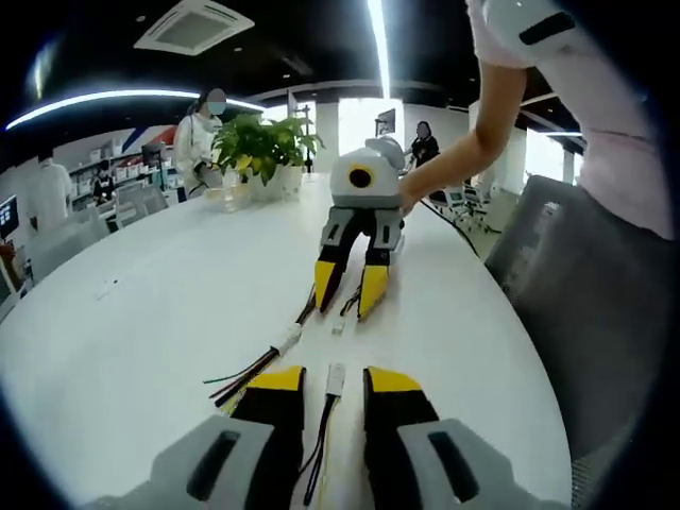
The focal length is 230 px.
Q1. Range to the spot at [237, 378]?
A1. Roughly 14 cm

Q2. Range to the spot at [447, 183]?
A2. Roughly 34 cm

Q3. Range to the spot at [217, 142]?
A3. Roughly 61 cm

Q4. Range to the spot at [442, 141]?
A4. Roughly 433 cm

Q5. Range to the spot at [299, 333]?
A5. Roughly 18 cm

Q6. Range to the spot at [341, 384]?
A6. Roughly 14 cm

